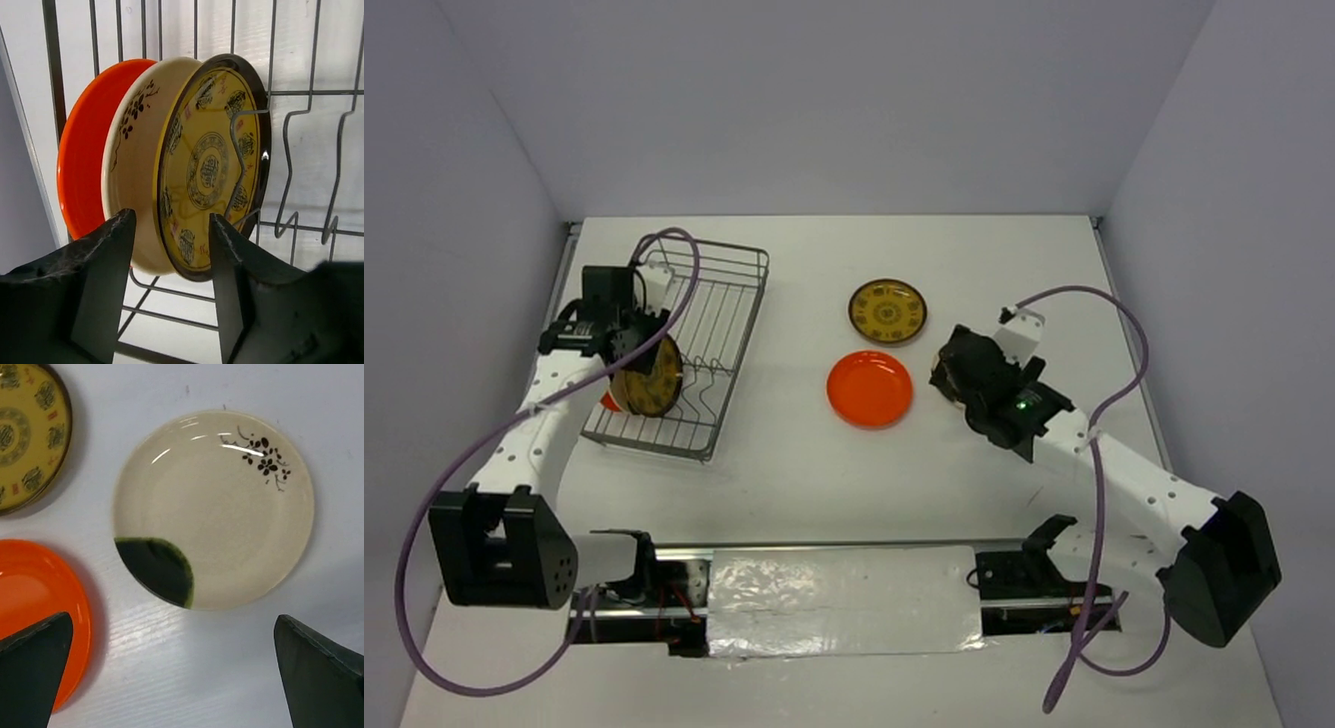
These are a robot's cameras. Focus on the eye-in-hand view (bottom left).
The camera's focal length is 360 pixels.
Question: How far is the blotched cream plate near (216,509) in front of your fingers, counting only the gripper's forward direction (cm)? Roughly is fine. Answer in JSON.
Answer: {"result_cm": 14}

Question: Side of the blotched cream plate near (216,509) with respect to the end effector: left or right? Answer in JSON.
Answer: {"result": "right"}

